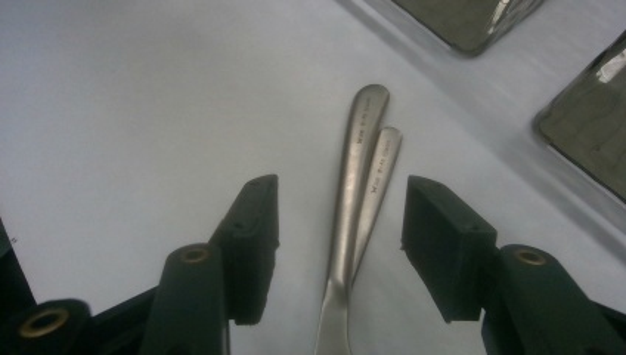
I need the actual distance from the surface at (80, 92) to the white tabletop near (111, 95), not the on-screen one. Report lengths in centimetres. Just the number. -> 2.1
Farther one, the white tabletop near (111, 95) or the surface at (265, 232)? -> white tabletop near (111, 95)
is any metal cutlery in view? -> yes, there is
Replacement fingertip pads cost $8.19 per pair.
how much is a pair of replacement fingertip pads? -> A pair costs $8.19.
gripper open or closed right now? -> it's open
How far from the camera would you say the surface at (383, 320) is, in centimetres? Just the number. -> 13.8
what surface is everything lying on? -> a plain white surface
